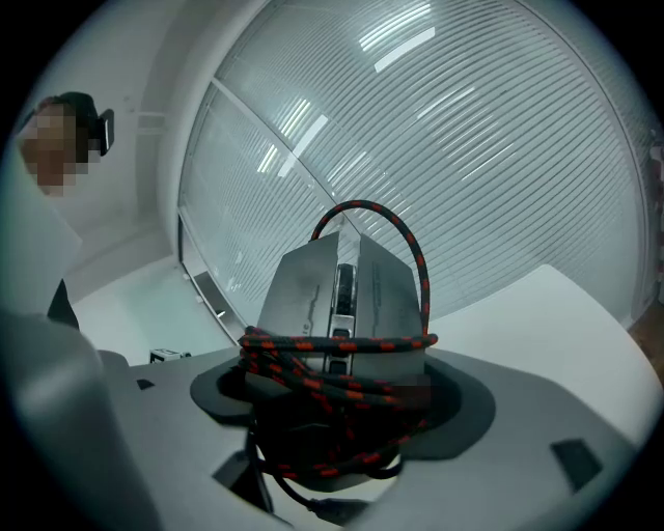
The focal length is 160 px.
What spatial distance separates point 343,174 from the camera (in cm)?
46.3

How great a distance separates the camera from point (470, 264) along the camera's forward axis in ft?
1.256

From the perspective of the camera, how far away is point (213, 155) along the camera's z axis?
0.715 meters

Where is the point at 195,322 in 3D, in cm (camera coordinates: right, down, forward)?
(-176.8, 75.2, 156.4)

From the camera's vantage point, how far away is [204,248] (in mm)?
1113

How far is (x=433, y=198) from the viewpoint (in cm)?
37.7

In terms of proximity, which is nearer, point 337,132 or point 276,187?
point 337,132

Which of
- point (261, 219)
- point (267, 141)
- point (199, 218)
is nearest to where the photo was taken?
point (267, 141)

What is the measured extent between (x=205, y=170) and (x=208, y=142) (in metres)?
0.191

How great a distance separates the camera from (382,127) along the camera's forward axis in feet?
1.182

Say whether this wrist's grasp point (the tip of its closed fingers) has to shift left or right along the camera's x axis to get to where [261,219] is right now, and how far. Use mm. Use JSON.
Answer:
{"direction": "left", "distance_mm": 332}

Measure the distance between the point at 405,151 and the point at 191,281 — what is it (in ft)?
8.599

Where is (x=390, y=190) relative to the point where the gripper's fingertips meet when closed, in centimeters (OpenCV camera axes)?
(17.8, -27.1, 31.6)

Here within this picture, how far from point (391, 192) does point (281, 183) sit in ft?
1.402

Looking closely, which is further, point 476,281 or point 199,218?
point 199,218

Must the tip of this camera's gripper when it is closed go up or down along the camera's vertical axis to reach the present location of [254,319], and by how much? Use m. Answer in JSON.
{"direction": "down", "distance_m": 0.382}

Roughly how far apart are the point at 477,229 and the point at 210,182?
1.375 m

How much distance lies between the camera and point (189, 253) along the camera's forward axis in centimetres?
161.2

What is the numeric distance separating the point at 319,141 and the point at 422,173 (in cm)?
35.1

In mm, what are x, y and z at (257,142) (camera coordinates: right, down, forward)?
(-333, -540, 554)

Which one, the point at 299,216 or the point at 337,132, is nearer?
the point at 337,132

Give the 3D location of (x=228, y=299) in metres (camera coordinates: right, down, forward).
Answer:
(-0.908, 0.310, 1.204)

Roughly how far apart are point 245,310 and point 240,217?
74.2 centimetres

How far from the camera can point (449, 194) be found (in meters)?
0.352

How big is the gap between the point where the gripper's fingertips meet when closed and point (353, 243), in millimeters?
453

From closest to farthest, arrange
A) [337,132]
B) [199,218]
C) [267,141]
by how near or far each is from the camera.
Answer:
[337,132], [267,141], [199,218]

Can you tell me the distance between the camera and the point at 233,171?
2.218ft
